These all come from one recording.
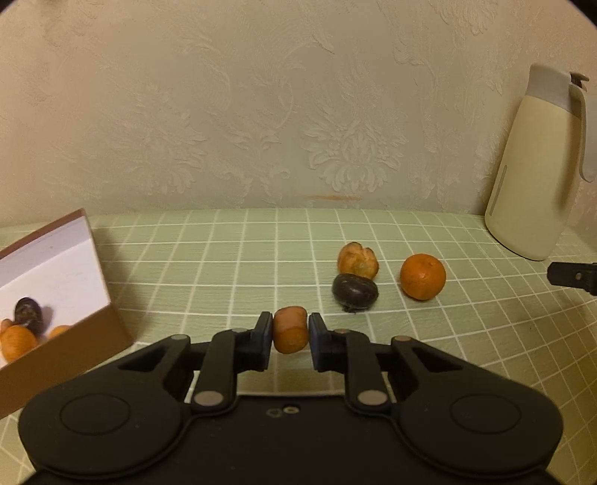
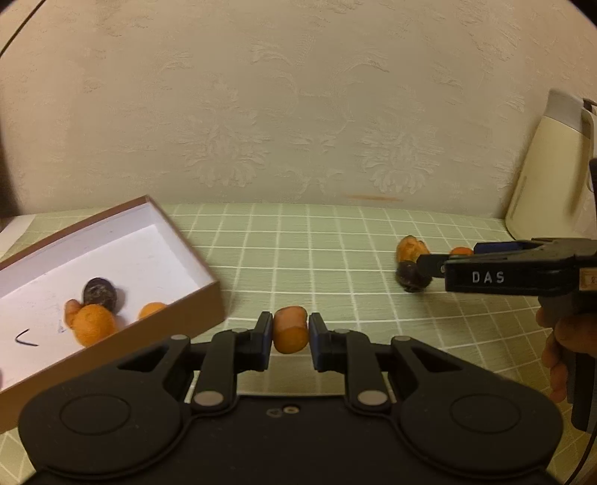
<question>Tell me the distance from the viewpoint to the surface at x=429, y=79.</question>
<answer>roughly 30.6 cm</answer>
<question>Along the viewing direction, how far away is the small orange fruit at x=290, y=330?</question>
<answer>roughly 13.7 cm</answer>
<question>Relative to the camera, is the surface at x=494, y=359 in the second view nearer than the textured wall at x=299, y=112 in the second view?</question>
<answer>yep</answer>
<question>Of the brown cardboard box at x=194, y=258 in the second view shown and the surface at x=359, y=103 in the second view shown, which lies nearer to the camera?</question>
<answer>the brown cardboard box at x=194, y=258 in the second view shown</answer>
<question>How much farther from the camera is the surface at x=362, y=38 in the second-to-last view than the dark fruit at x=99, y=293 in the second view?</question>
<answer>4.2 cm</answer>
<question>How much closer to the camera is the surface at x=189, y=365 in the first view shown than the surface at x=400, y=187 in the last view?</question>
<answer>32.5 cm</answer>
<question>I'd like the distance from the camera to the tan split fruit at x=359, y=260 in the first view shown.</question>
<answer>roughly 23.5 cm</answer>
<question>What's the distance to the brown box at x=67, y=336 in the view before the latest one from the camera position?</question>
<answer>roughly 13.8 cm</answer>
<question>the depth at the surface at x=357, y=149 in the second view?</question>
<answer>roughly 37.9 cm</answer>
